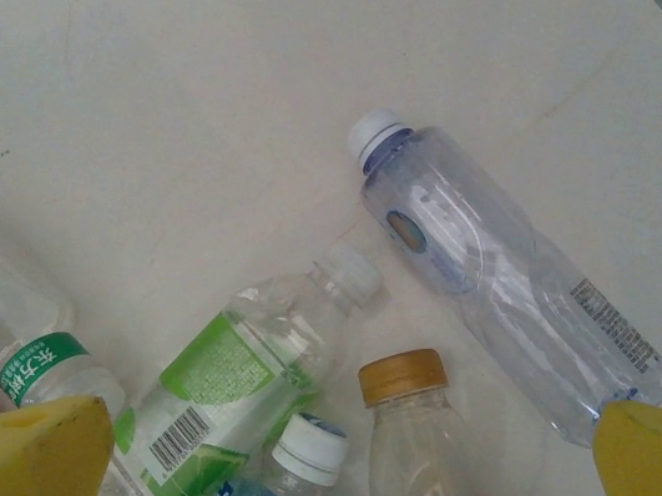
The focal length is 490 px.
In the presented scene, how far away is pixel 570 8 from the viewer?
0.29 m

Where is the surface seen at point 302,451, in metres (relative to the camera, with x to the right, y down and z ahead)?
(-0.012, 0.087, 0.209)

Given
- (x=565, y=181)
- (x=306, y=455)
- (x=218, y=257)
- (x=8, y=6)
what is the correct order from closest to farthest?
1. (x=306, y=455)
2. (x=565, y=181)
3. (x=218, y=257)
4. (x=8, y=6)

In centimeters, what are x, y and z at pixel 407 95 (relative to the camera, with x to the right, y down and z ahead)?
(4.6, -9.1, 29.2)

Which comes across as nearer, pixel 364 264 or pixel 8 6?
pixel 364 264

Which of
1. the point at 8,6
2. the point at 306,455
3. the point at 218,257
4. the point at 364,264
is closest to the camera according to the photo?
the point at 306,455

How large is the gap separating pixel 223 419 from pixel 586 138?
23.6 cm

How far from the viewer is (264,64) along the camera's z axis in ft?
1.03

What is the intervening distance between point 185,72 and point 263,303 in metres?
0.19

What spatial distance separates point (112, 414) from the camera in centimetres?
25.4

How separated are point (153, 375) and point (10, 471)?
0.720ft

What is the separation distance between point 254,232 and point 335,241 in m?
0.05

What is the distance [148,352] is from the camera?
28.2cm

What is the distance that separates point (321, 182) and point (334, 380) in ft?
0.37

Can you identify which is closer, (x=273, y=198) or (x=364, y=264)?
(x=364, y=264)

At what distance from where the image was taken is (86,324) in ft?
0.96

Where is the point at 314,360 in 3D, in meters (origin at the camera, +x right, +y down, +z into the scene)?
(-0.007, 0.049, 0.215)

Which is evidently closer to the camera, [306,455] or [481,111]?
[306,455]

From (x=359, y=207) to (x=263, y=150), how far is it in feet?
0.23

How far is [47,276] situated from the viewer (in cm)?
29.7

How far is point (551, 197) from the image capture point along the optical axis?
0.26 meters

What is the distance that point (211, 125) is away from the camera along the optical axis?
1.021 ft

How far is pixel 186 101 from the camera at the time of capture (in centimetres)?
31.9
